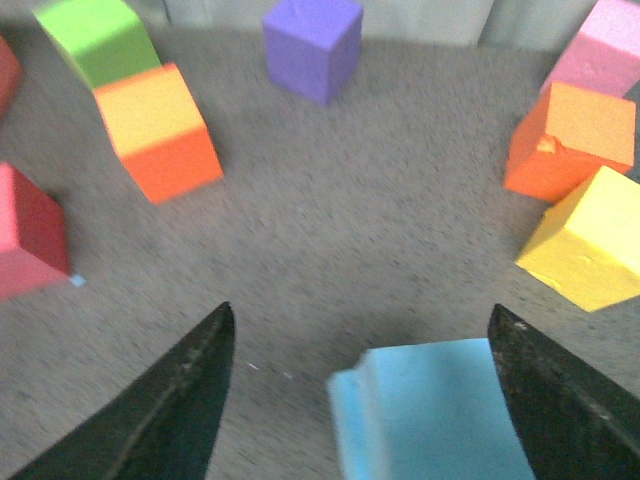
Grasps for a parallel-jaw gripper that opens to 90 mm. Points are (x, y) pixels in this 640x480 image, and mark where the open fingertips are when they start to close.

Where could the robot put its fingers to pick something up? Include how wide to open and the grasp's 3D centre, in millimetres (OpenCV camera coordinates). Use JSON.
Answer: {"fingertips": [[106, 157], [213, 118]], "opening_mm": 80, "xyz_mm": [-114, -78, 288]}

